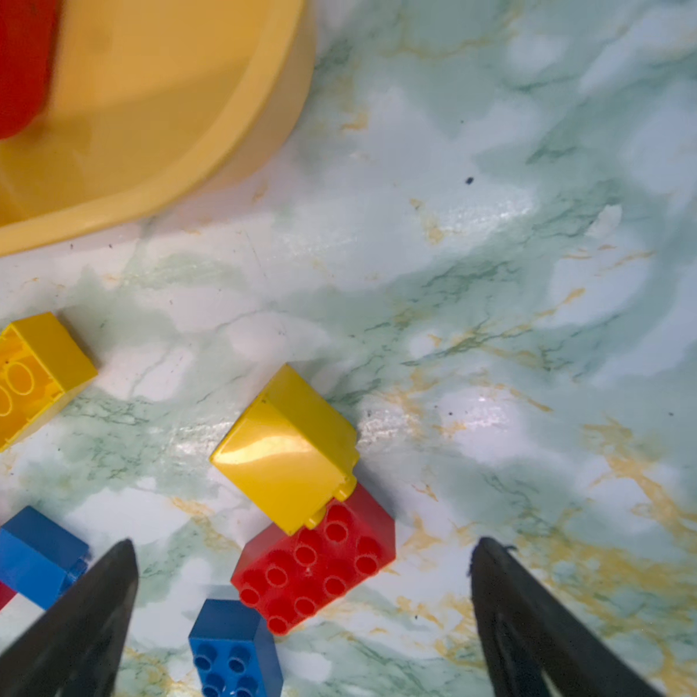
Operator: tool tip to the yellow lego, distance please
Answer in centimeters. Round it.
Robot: 4
